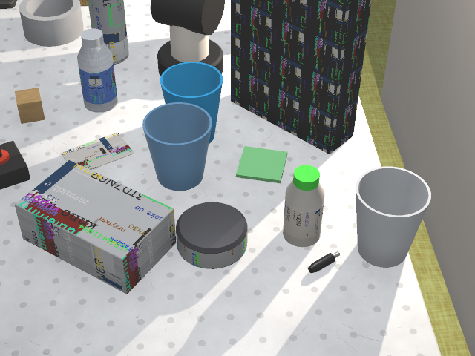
**Question:** What's the camera depth reading for the bottle seen at (303, 208)? (in inches) Digits only.
**Answer:** 35.9

**Question:** Say whether the cup seen at (391, 198) is located less than 86 in from the camera that shot this. Write 1 for yes and 0 for no.
**Answer:** 1

**Question:** Report the depth value at the card seen at (99, 151). (in inches) Digits only.
**Answer:** 42.7

